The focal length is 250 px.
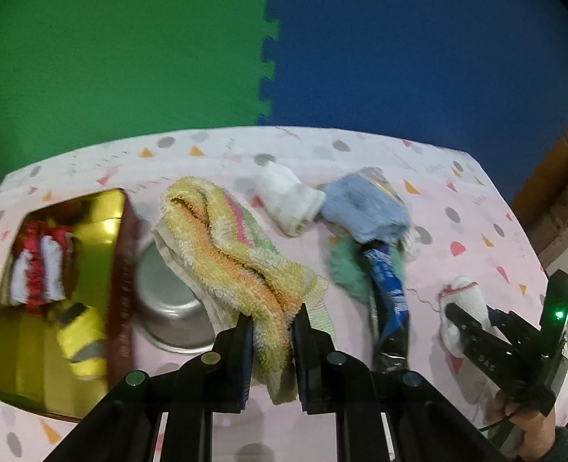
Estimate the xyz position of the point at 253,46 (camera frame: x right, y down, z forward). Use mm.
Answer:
(-45, -293, 315)

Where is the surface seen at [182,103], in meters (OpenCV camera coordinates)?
(-0.170, -0.220, 0.363)

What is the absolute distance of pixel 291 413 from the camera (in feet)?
0.548

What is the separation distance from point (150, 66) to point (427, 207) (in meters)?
0.497

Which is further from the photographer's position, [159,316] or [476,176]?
[476,176]

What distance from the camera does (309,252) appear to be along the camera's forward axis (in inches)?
10.64

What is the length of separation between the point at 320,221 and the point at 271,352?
21.9 cm

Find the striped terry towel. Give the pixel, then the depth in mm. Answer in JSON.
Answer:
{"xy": [227, 238], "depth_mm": 117}

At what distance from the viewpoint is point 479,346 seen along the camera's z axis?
0.511 feet

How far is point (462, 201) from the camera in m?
0.382

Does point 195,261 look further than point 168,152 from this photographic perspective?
No

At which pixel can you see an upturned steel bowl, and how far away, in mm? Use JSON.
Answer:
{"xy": [170, 299], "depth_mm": 177}

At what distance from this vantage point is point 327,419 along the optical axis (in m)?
0.165

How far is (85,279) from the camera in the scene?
0.685 ft

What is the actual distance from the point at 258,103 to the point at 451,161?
439mm

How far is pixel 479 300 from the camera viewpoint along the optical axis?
21.5 cm

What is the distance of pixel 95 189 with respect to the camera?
0.293 meters

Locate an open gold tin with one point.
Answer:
[32, 360]

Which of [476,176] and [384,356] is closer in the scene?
[384,356]

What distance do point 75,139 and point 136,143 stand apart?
0.504ft
